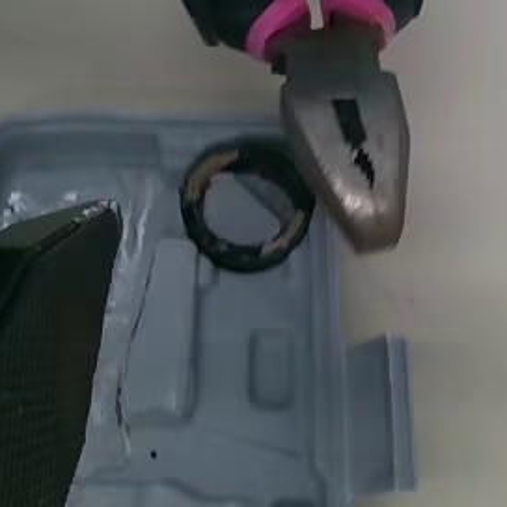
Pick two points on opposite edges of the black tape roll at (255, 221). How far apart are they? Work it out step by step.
Real size ≈ 4.6 cm
Opposite edges: (208, 150), (283, 262)
Size in the image = √((283 - 208)² + (262 - 150)²) = 135 px
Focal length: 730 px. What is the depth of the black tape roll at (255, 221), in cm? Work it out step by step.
Distance = focal length × real size / size in the image = 730 × 4.6 / 135 = 24.9 cm
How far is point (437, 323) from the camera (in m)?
0.236
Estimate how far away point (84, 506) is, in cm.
19.9
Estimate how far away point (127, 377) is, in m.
0.214
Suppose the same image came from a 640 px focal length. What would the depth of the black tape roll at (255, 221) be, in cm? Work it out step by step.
Distance = focal length × real size / size in the image = 640 × 4.6 / 135 = 21.8 cm
